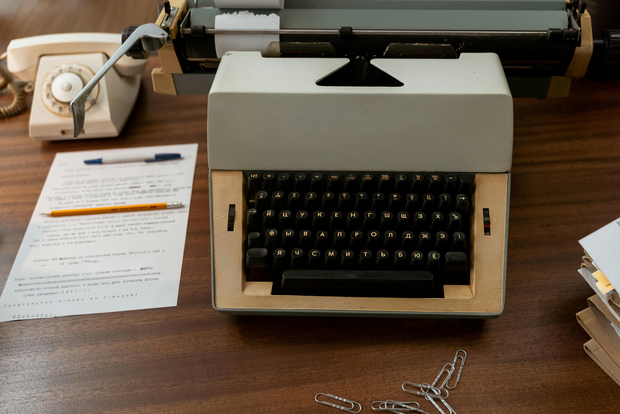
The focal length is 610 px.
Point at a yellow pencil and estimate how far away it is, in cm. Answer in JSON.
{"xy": [118, 209], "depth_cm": 79.8}
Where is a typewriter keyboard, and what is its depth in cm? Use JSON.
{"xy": [359, 232], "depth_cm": 67.4}
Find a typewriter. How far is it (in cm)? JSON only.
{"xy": [368, 139], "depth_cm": 68.7}
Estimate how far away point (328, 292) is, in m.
0.67
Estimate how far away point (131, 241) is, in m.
0.76
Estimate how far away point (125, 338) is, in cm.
66.6
